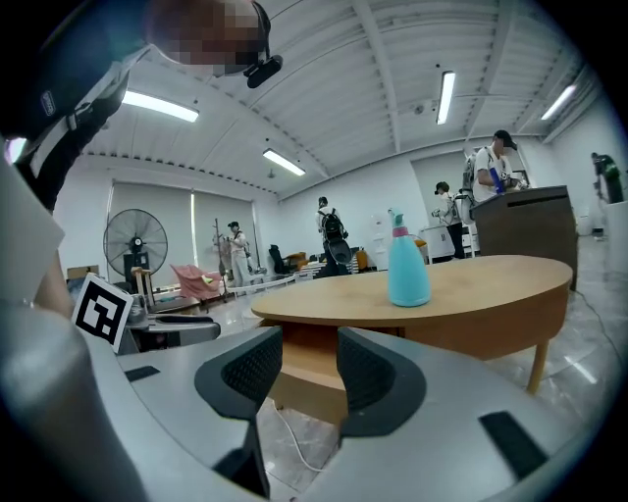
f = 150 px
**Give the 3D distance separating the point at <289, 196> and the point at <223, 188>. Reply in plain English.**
Looks like 1.99 meters.

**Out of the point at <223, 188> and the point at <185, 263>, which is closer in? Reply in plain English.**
The point at <185, 263> is nearer the lens.

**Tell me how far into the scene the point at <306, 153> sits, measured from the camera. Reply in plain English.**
About 2.72 meters.

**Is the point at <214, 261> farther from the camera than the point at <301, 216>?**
No.

